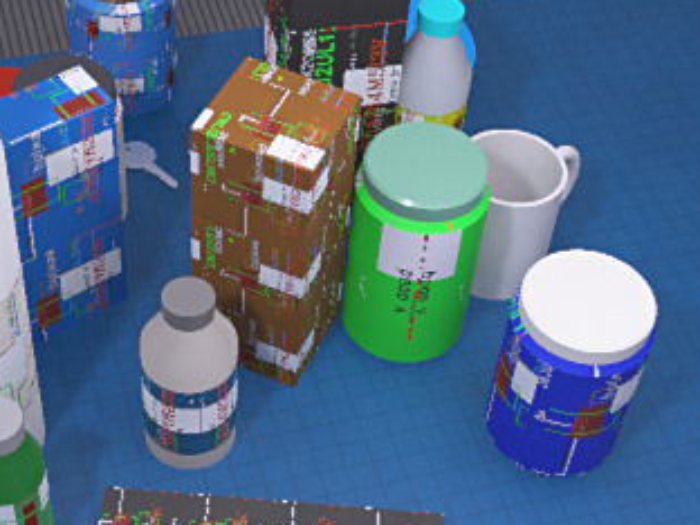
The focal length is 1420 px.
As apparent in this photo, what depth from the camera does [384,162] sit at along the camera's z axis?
0.86 metres

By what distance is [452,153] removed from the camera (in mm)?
866

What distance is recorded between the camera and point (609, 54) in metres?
1.18

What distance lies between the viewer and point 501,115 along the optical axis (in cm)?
111.8

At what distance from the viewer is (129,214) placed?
1014mm

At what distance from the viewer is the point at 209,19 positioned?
258.1 centimetres

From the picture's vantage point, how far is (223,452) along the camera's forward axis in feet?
2.87

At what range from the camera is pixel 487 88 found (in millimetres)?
1139
